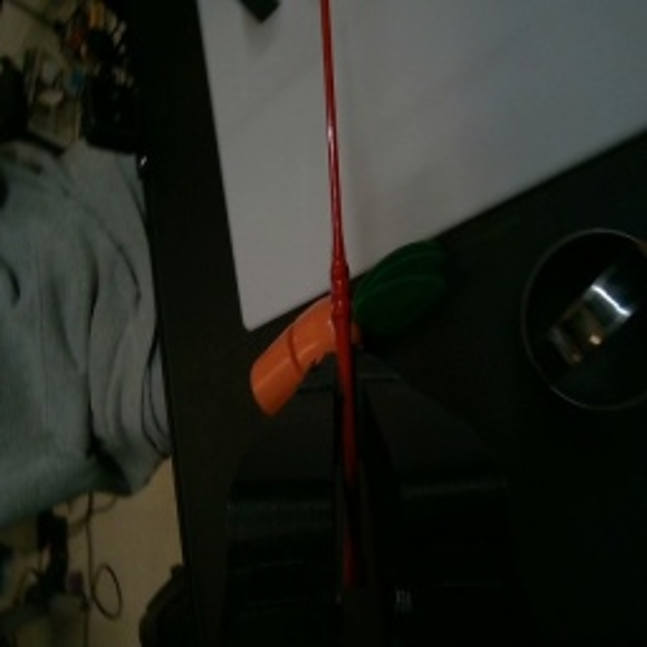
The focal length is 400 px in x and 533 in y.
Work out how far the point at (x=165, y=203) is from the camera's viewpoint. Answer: approximately 33.4 centimetres
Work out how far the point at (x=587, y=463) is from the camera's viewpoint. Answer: approximately 17.0 centimetres
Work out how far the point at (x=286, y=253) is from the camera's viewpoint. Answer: approximately 26.0 centimetres
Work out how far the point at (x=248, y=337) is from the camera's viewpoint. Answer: approximately 27.5 centimetres
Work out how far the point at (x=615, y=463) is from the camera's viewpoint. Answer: approximately 16.4 centimetres
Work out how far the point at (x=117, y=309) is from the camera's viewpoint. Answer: approximately 44.9 centimetres
